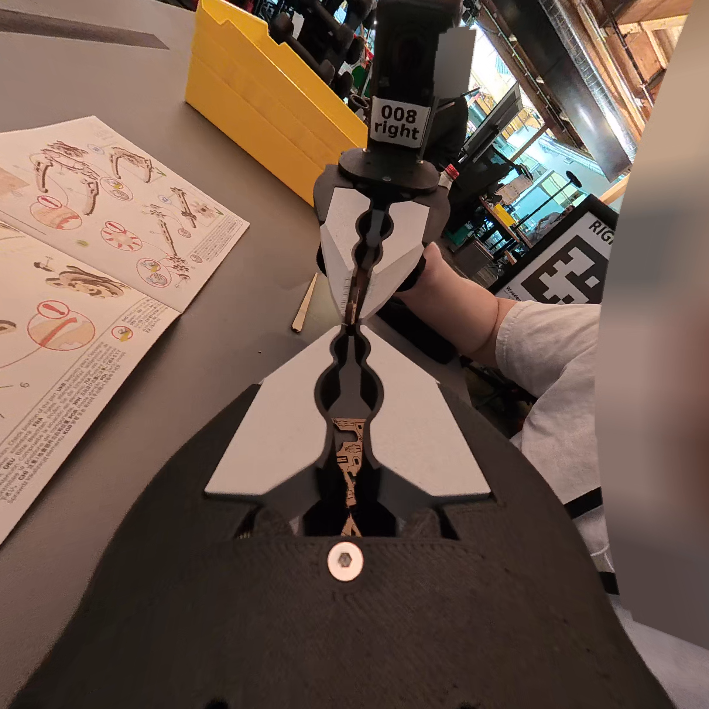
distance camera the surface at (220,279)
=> The estimated depth of the surface at (220,279) from the camera is 9.5 in.
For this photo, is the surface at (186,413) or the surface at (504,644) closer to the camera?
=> Of the surface at (504,644) and the surface at (186,413), the one nearer the lens is the surface at (504,644).
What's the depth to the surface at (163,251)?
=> As far as I can tell, the surface at (163,251) is 8.6 in from the camera.
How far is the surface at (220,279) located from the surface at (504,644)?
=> Going straight from the surface at (220,279) to the surface at (504,644) covers 10.2 in.
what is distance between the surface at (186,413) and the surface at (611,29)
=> A string stretched from the surface at (186,413) to the surface at (611,29) would measure 264.8 in.
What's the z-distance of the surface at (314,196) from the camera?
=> In this image, the depth of the surface at (314,196) is roughly 7.4 in.
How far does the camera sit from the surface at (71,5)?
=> From the lens, the surface at (71,5) is about 12.9 in away.
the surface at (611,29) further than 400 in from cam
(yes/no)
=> No
